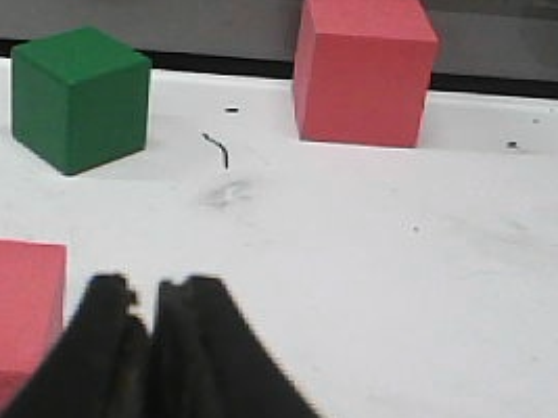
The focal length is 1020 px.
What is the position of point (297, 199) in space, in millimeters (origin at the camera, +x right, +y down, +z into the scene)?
(8, -4, 475)

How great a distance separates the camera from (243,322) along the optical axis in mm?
108

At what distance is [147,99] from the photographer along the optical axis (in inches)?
18.86

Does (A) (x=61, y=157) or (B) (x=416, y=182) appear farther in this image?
(B) (x=416, y=182)

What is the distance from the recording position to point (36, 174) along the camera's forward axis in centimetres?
46.5

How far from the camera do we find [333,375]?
38.1 cm

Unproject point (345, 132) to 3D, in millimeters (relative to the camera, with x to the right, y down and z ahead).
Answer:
(33, -38, 520)

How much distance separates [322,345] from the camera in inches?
15.50

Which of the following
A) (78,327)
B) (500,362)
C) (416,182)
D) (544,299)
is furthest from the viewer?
(416,182)

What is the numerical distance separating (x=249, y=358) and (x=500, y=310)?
13.40 inches

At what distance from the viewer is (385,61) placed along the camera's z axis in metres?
0.499

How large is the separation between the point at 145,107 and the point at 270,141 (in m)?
0.071

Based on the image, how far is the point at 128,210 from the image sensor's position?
0.451m

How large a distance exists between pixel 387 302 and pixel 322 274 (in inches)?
1.13

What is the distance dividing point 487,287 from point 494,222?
5.1 centimetres

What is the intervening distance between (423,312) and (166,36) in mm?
234

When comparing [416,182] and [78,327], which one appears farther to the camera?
[416,182]

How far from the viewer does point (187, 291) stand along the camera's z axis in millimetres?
116

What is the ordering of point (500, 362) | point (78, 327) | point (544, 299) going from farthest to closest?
1. point (544, 299)
2. point (500, 362)
3. point (78, 327)

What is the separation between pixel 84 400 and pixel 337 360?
0.306m

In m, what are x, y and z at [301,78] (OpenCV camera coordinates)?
(0.012, -0.067, 0.524)

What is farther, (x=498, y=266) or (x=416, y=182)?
(x=416, y=182)

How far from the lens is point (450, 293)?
1.416 ft
